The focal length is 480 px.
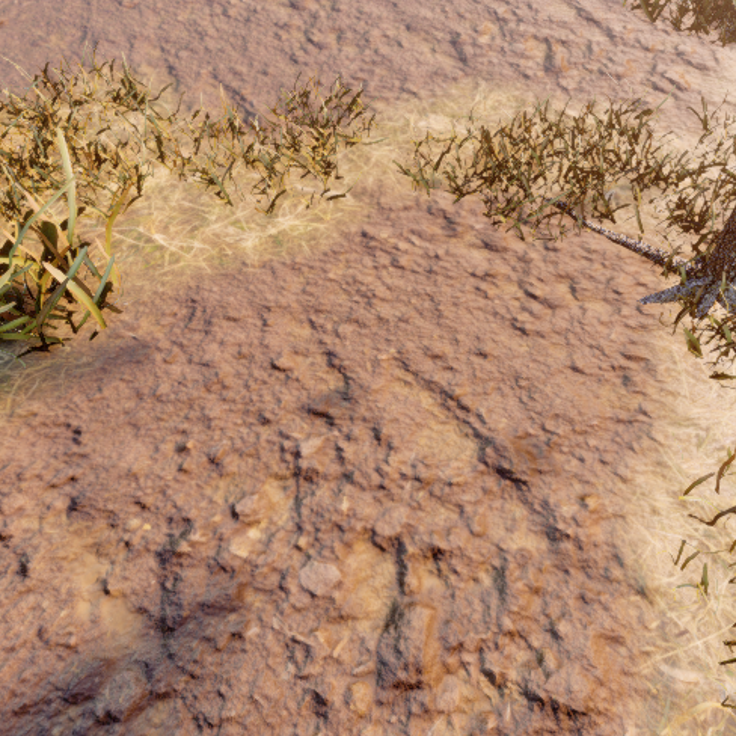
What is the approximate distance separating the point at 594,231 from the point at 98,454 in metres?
4.65

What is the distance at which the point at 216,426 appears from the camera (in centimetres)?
329

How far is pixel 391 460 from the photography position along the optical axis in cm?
310

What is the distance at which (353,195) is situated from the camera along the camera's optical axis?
512 cm

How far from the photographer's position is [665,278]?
4.15 metres

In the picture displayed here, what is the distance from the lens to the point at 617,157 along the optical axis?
17.1ft

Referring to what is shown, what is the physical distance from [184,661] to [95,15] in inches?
310

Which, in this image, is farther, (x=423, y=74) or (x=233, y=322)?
(x=423, y=74)

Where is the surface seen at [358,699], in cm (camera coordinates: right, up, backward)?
(-4, -156, -226)

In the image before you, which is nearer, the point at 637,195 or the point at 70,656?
the point at 70,656

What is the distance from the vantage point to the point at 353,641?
242cm

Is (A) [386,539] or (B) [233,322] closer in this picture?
(A) [386,539]

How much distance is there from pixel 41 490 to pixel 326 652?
1969 millimetres

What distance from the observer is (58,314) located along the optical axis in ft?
13.2

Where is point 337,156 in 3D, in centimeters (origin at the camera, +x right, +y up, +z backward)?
(-33, 241, -554)

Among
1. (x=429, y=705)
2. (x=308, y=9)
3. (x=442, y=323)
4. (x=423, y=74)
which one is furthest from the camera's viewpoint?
(x=308, y=9)

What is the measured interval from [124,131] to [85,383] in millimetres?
3651

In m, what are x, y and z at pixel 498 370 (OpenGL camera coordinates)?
(1.00, -0.02, -3.60)

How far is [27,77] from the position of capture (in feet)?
20.0

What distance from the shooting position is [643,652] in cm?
235

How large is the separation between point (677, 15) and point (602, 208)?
4.36 metres

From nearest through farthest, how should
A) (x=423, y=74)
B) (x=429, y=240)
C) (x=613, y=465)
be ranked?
(x=613, y=465) → (x=429, y=240) → (x=423, y=74)

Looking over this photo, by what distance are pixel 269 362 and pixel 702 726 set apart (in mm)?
3236
